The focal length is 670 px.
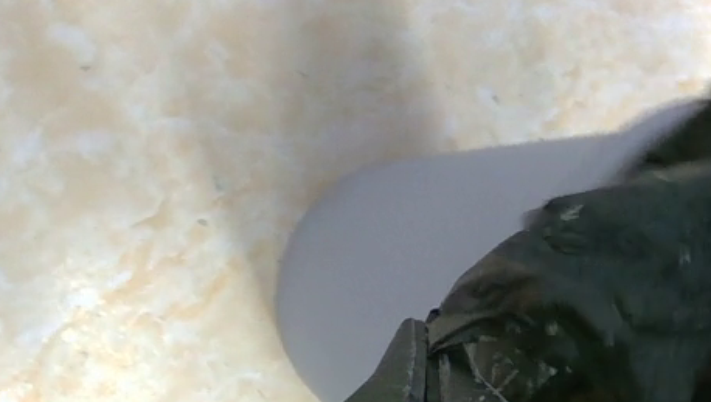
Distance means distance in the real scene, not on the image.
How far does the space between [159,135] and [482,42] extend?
9.75 inches

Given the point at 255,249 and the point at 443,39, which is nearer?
the point at 255,249

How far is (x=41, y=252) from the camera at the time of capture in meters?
0.396

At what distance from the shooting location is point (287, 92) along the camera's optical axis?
17.74 inches

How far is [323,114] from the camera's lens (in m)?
0.462

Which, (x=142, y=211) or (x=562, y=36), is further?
(x=562, y=36)

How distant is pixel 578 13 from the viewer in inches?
21.73

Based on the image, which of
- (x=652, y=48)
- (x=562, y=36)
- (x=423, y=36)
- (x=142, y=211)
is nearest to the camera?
(x=142, y=211)

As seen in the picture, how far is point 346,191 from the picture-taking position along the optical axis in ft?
1.426

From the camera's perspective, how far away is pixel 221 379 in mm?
443

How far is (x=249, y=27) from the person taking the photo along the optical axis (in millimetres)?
438

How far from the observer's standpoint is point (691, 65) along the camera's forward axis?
61.6 centimetres

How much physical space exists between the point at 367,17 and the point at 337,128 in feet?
0.259

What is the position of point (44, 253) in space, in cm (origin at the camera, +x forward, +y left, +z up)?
(39.6, 17.4, -3.0)

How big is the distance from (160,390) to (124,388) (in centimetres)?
2.1

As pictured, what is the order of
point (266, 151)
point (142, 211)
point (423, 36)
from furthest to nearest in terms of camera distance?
1. point (423, 36)
2. point (266, 151)
3. point (142, 211)

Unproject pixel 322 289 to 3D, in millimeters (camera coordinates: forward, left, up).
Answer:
(401, 19, -53)

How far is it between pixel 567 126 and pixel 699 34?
0.619 feet

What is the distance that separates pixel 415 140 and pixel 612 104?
0.203 meters

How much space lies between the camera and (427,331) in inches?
5.21

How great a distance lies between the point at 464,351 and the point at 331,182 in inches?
13.82

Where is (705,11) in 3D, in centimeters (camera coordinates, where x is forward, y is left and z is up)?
(61.9, -33.6, 18.2)
